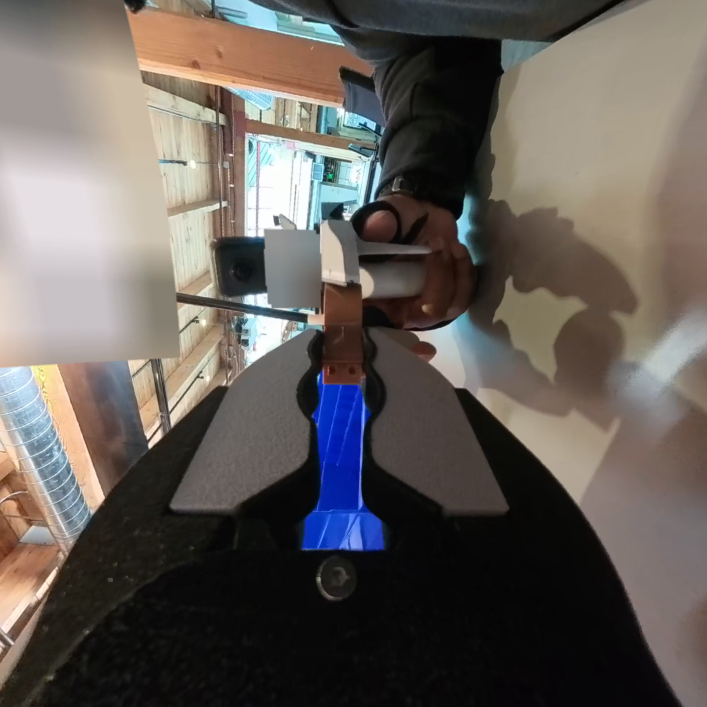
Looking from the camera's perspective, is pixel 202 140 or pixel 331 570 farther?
pixel 202 140

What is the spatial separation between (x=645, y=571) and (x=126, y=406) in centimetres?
314.1

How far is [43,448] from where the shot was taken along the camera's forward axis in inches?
78.71

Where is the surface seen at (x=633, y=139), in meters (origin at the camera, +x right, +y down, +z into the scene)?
(0.109, -0.083, 0.131)

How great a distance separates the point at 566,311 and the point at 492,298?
0.247 ft

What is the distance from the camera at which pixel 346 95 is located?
0.864m

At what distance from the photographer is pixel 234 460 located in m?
0.070

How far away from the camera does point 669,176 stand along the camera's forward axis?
114mm

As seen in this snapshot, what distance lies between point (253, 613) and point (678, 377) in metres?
0.128

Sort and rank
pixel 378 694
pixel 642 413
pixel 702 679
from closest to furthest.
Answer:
pixel 378 694 → pixel 702 679 → pixel 642 413

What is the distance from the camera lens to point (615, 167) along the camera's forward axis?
13.7cm

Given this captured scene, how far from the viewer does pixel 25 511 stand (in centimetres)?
278.4

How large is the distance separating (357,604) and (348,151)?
18.529 ft

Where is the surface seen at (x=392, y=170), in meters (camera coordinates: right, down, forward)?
(0.032, -0.153, 0.273)

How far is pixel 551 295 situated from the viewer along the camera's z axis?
0.163 meters

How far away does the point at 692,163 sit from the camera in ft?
0.350

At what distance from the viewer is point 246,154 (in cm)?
497.8

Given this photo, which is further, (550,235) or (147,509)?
(550,235)

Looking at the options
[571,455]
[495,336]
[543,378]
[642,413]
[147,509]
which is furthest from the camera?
[495,336]

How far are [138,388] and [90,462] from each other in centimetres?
175.8

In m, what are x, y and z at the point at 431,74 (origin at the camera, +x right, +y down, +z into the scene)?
(0.062, -0.227, 0.269)

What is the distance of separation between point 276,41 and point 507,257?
1.618m

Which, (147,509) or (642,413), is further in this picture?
(642,413)
